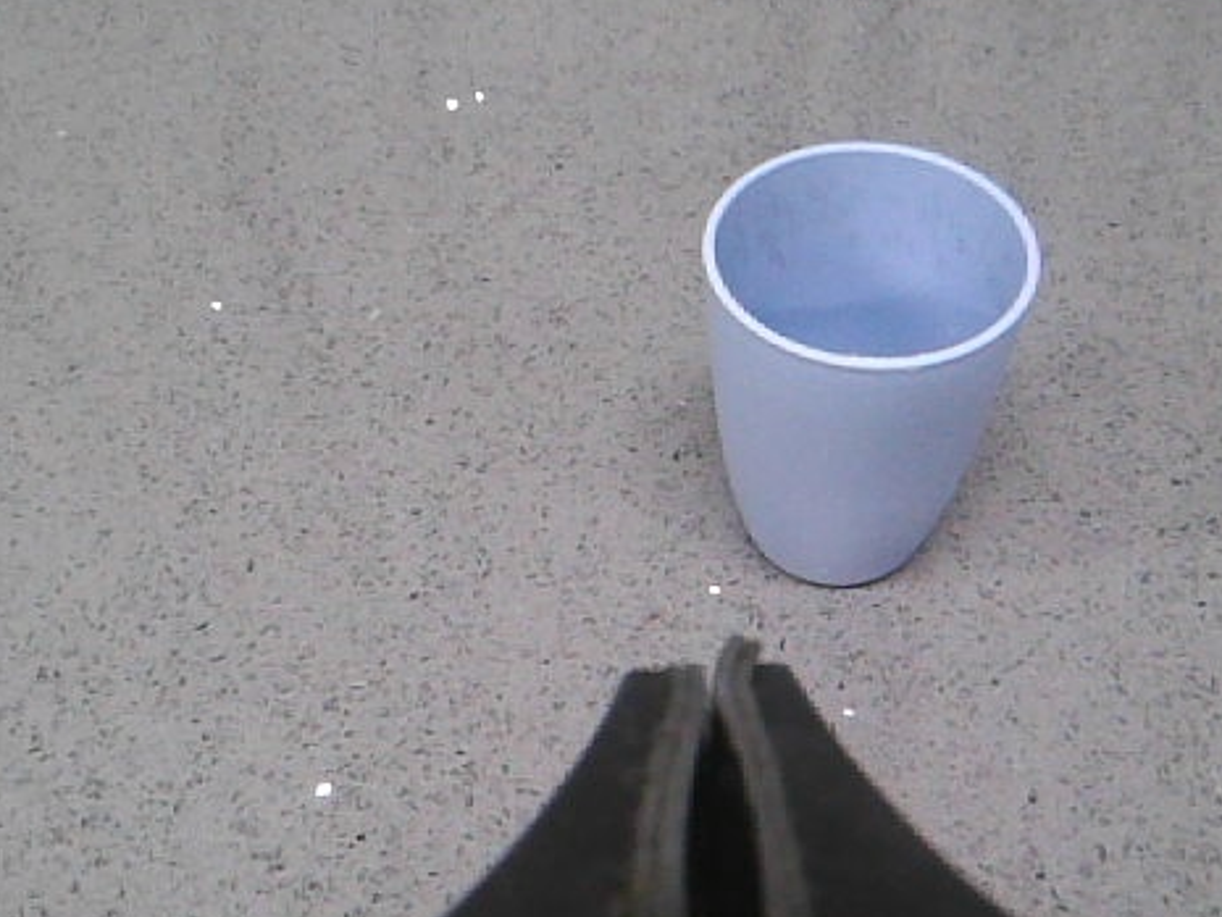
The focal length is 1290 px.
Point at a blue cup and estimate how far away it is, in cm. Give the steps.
Position in the image: (873, 269)
Edge pixels: (765, 554), (910, 148)
Apparent size = sqrt((910 - 765)^2 + (554 - 148)^2) = 431 px
Real size ≈ 11.6 cm
Depth = focal length * real size / apparent size = 1290 * 11.6 / 431 = 34.7 cm
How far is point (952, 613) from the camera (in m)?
0.360
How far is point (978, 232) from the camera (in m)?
0.322
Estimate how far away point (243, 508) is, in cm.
38.3
